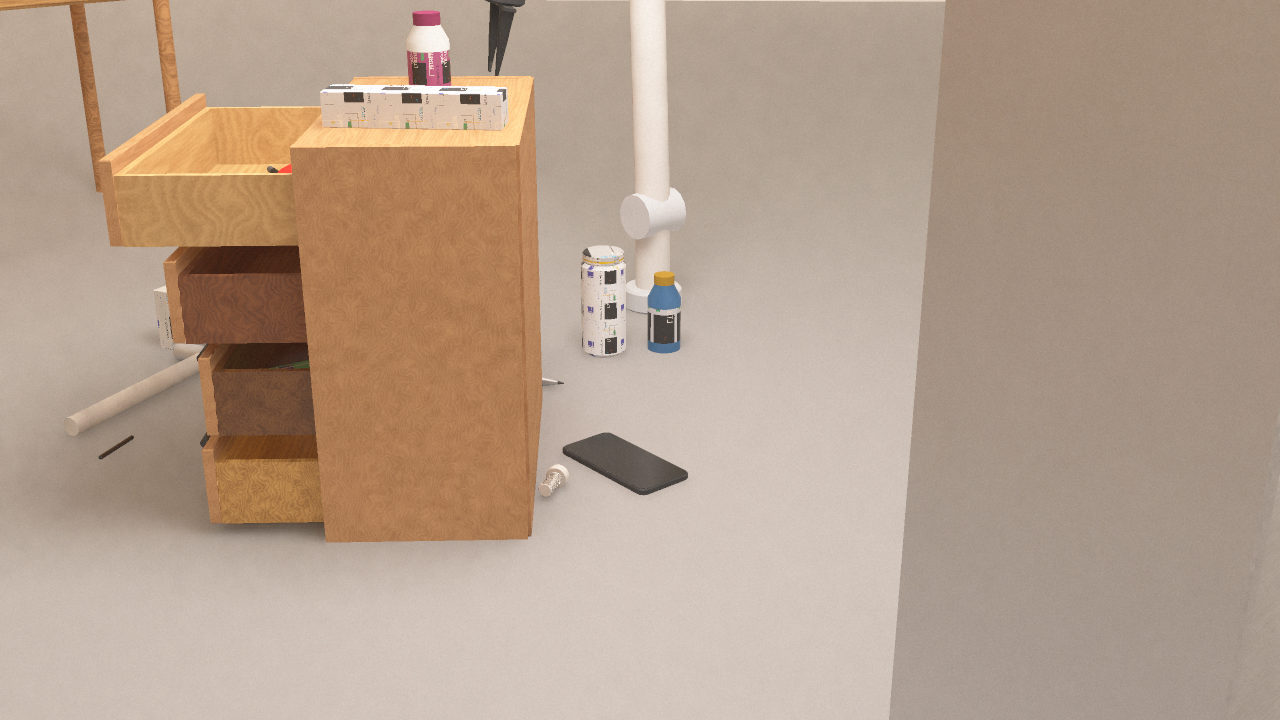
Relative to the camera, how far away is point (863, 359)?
1997 millimetres

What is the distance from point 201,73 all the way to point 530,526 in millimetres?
3221

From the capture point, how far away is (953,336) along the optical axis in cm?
77.9

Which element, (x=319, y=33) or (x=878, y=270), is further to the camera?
(x=319, y=33)

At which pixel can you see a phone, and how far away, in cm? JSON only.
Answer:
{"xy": [625, 463], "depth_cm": 165.3}

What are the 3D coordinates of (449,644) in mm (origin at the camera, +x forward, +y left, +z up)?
(1303, 180, -268)

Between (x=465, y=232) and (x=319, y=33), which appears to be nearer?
(x=465, y=232)

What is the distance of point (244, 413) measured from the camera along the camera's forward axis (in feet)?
4.770

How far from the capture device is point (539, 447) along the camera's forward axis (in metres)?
1.715

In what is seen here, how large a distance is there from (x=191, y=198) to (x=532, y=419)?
438 millimetres

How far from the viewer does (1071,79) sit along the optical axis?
687 millimetres

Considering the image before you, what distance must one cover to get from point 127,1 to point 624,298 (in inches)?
189.05

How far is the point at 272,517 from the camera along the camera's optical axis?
1499mm

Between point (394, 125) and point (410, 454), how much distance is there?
342 mm

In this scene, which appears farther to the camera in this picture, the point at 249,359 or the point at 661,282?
the point at 661,282

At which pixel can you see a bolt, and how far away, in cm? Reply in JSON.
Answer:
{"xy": [554, 479], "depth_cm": 158.9}

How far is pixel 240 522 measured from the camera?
1500 mm

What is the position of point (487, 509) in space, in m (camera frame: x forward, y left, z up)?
(1.480, 0.163, -0.160)

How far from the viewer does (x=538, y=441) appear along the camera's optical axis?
5.620ft
